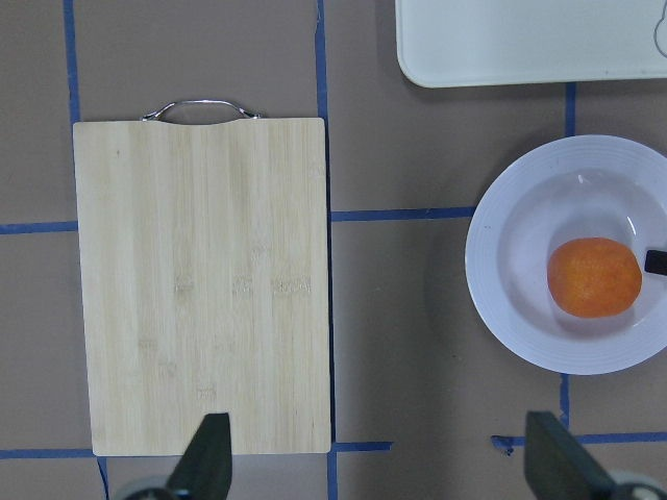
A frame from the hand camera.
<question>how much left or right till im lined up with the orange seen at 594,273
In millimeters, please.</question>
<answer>206 millimeters to the right or so.</answer>
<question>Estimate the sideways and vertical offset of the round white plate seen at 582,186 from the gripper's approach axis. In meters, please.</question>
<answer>The gripper should go 0.217 meters to the right and 0.085 meters up.</answer>
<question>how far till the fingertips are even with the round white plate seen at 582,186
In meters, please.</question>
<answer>Roughly 0.310 meters ahead of the tips.</answer>
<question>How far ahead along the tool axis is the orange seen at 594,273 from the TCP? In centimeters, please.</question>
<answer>The orange seen at 594,273 is 25.7 centimeters ahead.</answer>
